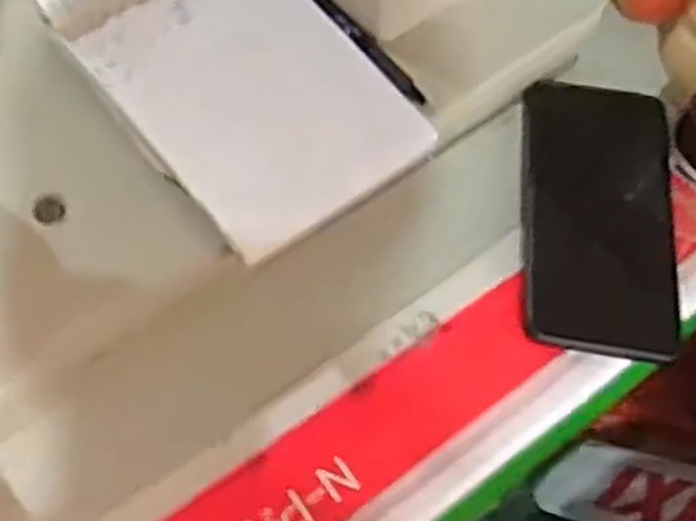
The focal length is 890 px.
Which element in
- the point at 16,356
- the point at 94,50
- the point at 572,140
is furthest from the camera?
the point at 572,140

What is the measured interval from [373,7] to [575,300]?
0.322 m

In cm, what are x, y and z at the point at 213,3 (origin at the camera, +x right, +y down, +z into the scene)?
(-7.6, -14.5, 48.5)

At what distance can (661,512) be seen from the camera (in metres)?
1.016

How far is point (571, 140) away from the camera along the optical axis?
2.268 ft

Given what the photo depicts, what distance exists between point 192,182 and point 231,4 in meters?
0.114

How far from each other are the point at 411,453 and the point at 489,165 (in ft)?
0.592

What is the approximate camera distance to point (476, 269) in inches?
20.01

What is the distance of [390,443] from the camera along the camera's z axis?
0.456m

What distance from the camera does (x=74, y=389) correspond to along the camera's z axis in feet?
1.418

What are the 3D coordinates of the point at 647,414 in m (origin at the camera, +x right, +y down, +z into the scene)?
(0.380, 0.197, 1.244)

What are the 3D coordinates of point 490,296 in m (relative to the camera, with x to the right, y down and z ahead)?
(0.074, 0.018, 0.497)

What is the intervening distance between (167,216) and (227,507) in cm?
14.4

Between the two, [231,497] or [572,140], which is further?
[572,140]

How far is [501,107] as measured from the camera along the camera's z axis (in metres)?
0.545

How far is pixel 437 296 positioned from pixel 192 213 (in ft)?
0.479

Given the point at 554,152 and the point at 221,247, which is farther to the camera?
the point at 554,152

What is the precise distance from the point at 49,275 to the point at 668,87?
398 millimetres

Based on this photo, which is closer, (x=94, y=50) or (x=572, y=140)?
(x=94, y=50)

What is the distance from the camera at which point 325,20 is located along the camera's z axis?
487 mm

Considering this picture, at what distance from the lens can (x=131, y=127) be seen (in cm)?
45.1

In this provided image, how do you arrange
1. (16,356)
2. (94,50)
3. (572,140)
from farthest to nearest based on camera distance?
(572,140), (94,50), (16,356)

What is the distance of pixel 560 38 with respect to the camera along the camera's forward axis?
0.525 meters
